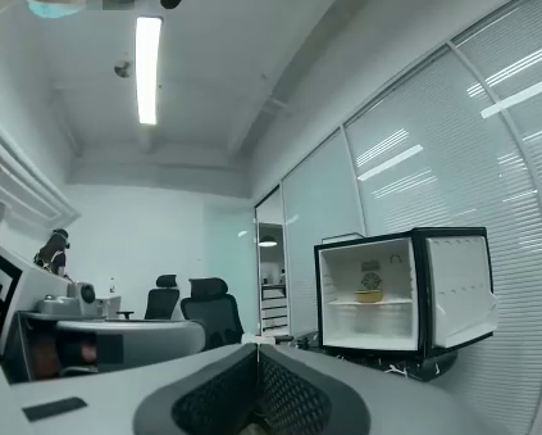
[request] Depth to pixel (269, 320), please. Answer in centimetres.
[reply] 274.2 centimetres
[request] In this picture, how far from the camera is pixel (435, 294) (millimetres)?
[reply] 515 millimetres
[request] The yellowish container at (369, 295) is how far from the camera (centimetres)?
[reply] 69.7 centimetres
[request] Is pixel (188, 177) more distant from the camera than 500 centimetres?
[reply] no
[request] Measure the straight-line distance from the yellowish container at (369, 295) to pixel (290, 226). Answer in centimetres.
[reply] 160.9 centimetres
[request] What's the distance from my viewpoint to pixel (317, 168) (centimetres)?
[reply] 196.2 centimetres
